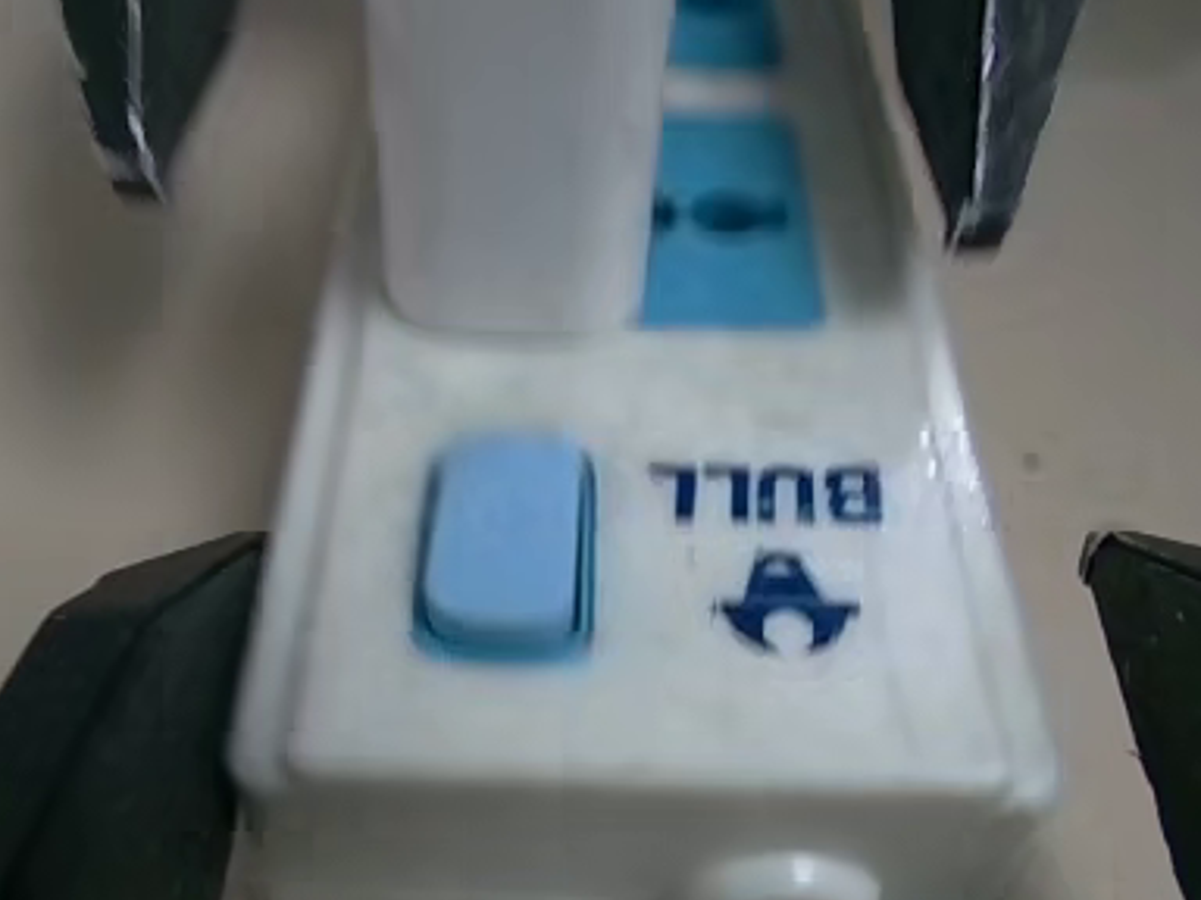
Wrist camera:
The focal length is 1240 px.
The width across the blue switch at 505,539 works out to 1.2 centimeters.
Relative to the camera, the blue switch at 505,539 sits at a depth of 8.9 centimeters.
